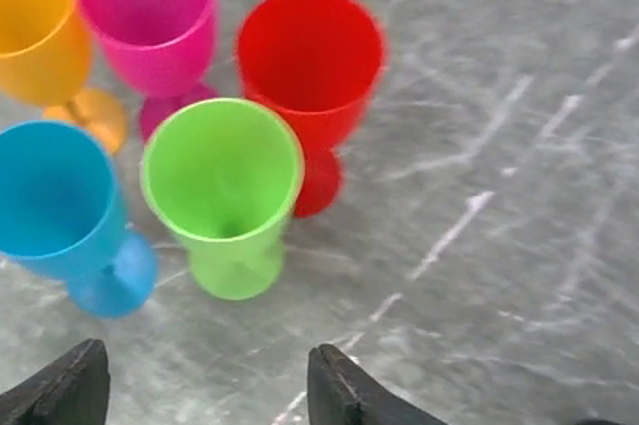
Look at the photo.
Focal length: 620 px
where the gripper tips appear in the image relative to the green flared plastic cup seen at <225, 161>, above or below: below
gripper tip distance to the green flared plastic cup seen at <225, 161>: 26 cm
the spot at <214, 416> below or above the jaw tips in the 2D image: below
